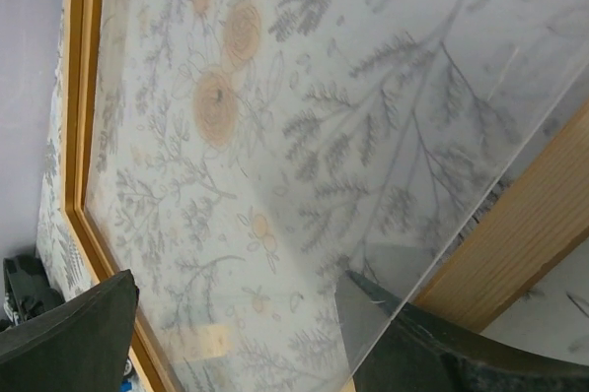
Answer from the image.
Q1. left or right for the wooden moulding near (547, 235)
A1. right

